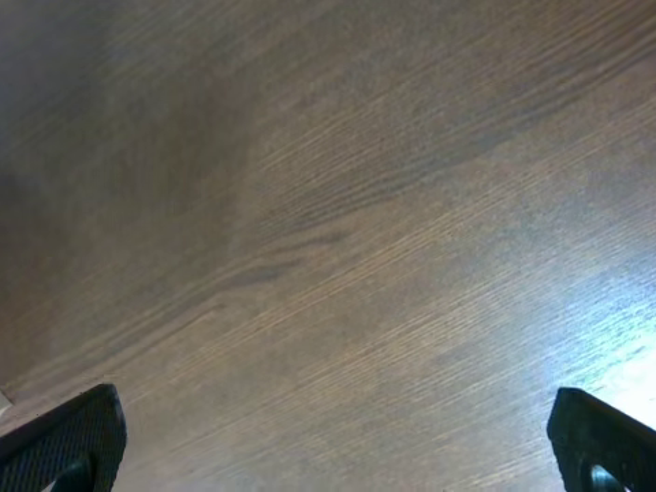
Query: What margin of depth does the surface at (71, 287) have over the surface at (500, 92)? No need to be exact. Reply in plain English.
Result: 2 inches more distance.
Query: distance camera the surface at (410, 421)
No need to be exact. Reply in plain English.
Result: Depth: 11 inches.
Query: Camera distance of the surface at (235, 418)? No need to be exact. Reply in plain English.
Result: The camera is 12 inches from the surface at (235, 418).
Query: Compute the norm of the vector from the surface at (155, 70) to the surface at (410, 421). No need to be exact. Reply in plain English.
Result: It's about 12 inches.
